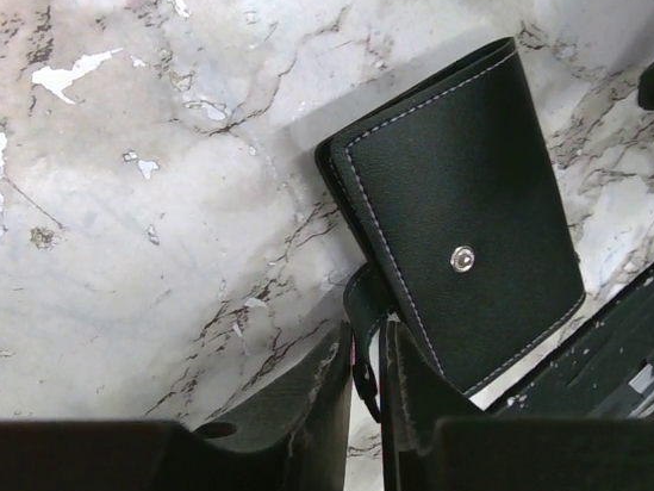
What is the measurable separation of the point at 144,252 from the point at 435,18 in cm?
11.3

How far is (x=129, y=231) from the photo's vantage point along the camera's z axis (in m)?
0.146

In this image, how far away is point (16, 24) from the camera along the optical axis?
129 mm

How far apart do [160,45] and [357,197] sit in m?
0.064

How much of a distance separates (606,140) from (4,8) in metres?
0.201

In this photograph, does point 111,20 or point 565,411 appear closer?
point 111,20

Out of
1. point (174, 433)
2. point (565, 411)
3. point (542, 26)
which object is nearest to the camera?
point (174, 433)

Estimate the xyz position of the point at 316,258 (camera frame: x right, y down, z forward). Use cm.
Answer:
(-0.3, 0.4, 16.7)

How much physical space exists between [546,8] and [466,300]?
0.108m

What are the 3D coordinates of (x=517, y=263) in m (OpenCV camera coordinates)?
(0.067, 0.006, 0.174)

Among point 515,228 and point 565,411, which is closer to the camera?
point 515,228

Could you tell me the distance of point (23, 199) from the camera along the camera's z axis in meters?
0.137

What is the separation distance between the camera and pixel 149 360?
15.5cm

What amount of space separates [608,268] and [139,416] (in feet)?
0.637

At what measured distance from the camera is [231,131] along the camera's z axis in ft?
0.492

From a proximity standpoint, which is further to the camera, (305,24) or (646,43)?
(646,43)

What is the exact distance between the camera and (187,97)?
0.144m

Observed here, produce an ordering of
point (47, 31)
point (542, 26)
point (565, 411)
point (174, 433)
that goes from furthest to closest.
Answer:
point (565, 411) > point (542, 26) > point (47, 31) > point (174, 433)

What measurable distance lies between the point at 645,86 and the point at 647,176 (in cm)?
5.9

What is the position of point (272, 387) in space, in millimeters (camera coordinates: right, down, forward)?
(-10, 26, 95)

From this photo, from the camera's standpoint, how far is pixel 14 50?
0.426 ft

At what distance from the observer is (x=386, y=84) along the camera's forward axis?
16.3 cm

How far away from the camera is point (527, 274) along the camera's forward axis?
176 mm
